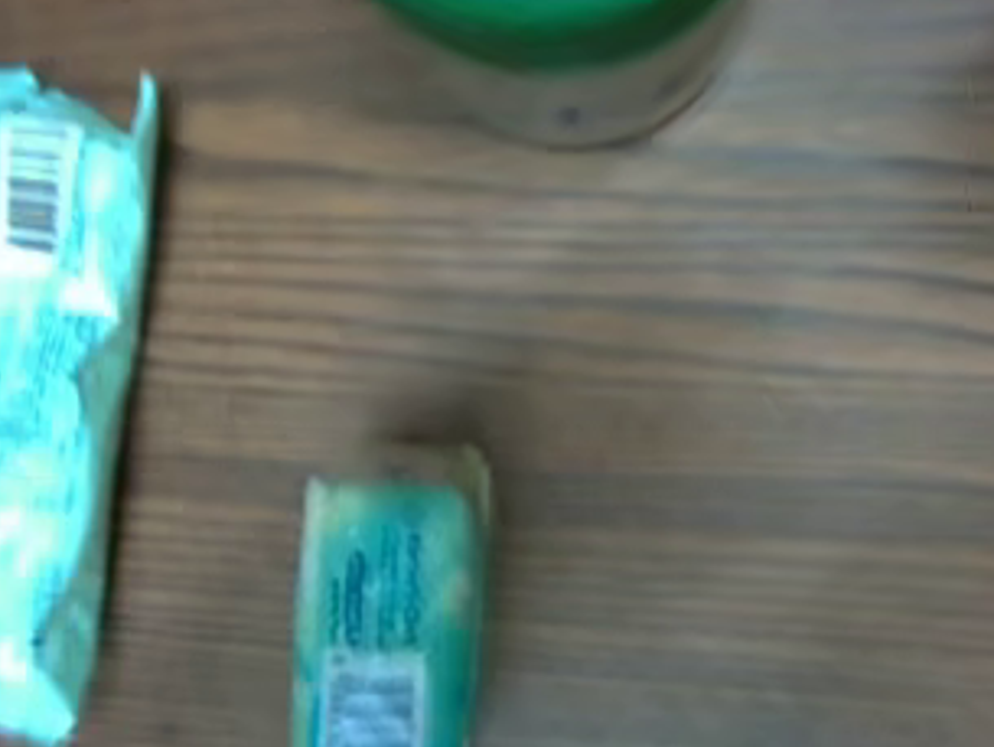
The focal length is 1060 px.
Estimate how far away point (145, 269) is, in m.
0.208
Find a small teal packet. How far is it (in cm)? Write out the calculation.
Pixel: (399, 517)
Edge pixels: (296, 693), (471, 707)
Size in the image = sqrt((471 - 296)^2 + (707 - 693)^2) = 176 px
Real size ≈ 2.9 cm
Distance = focal length * real size / size in the image = 1060 * 2.9 / 176 = 17.5 cm
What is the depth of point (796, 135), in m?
0.206
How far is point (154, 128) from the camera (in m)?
0.208
